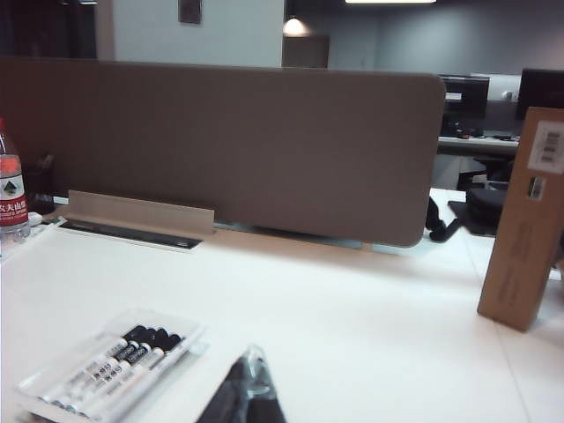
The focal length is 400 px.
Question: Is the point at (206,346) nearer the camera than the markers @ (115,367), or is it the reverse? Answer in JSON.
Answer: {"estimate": "markers @ (115,367)"}

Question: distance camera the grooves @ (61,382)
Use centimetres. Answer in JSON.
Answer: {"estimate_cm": 38.2}

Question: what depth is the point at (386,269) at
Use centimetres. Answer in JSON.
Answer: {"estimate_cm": 73.5}

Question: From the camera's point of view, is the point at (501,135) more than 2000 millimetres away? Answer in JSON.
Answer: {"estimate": true}

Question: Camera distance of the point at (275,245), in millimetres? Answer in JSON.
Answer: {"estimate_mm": 815}

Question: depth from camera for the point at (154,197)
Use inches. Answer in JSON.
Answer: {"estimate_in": 35.8}

